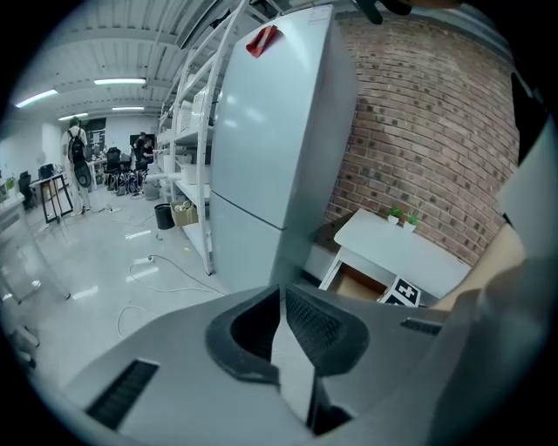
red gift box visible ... N.
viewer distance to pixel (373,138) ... 600 millimetres.
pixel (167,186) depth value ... 1314 millimetres.
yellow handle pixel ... No yellow handle in view.
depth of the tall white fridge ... 360 millimetres.
